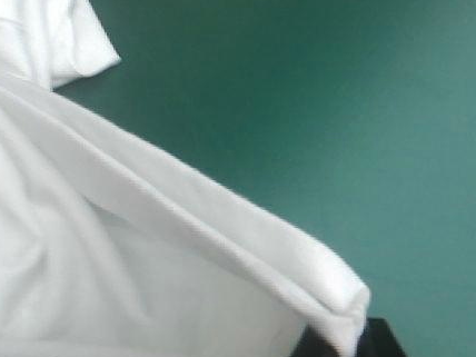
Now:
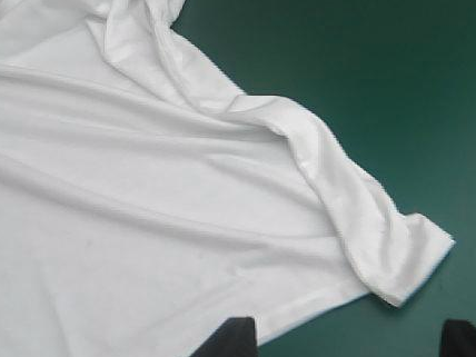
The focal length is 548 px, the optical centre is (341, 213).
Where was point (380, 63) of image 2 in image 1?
out of view
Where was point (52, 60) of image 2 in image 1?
out of view
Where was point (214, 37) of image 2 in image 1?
out of view
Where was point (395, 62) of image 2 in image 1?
out of view
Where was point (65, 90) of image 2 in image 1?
out of view
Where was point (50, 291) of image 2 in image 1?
out of view
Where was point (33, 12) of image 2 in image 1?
out of view
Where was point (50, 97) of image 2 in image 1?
out of view
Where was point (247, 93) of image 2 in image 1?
out of view
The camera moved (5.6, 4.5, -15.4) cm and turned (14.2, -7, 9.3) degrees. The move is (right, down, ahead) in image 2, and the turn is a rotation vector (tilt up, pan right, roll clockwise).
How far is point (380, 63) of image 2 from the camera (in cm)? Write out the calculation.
In image 1: out of view, so can't triangulate
Depth by eye ≈ 51.9 cm
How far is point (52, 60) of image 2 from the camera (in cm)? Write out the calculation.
In image 1: out of view, so can't triangulate
Depth by eye ≈ 55.8 cm
